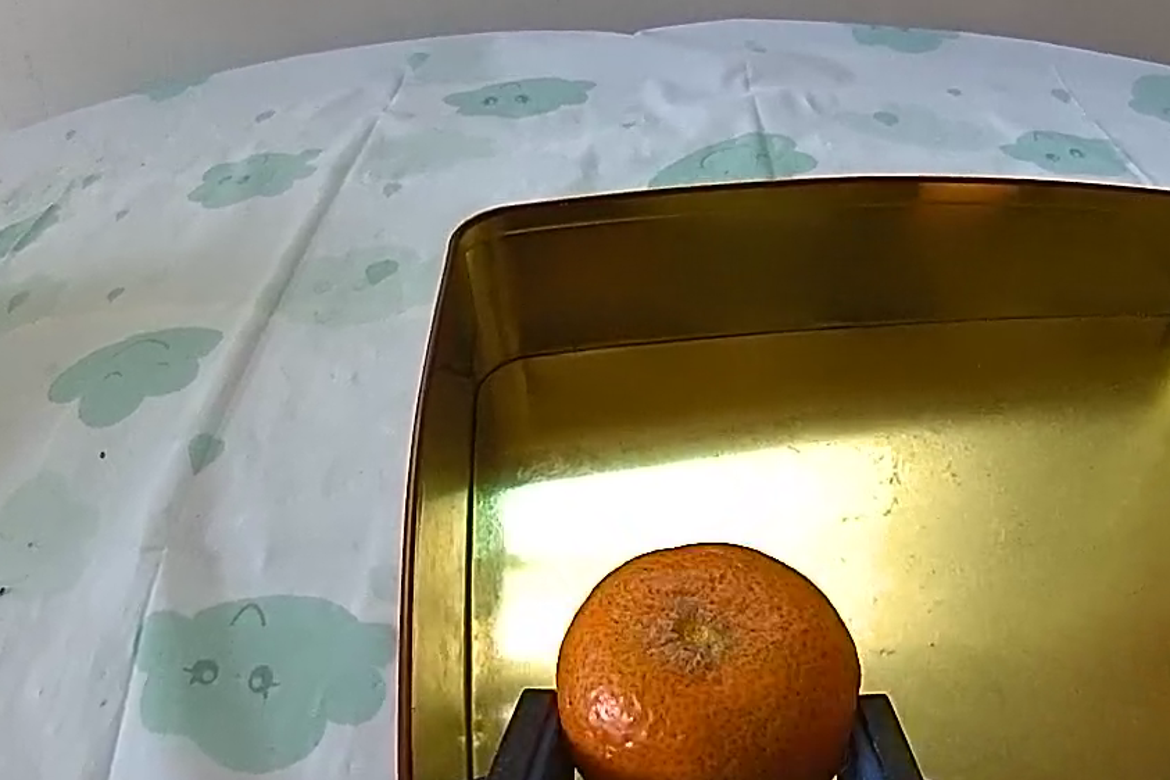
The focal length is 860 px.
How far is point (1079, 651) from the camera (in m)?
0.173
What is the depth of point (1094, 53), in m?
0.404
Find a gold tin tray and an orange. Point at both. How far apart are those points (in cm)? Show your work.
Gold tin tray: at (1055, 433), depth ≈ 21.6 cm
Orange: at (708, 671), depth ≈ 10.2 cm
Difference across the image ≈ 10.1 cm
Depth difference = 21.6 − 10.2 = 11.4 cm
Total distance = √(difference across the image² + depth difference²) = √(10.1² + 11.4²) = 15.2 cm
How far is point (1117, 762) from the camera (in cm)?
15.6
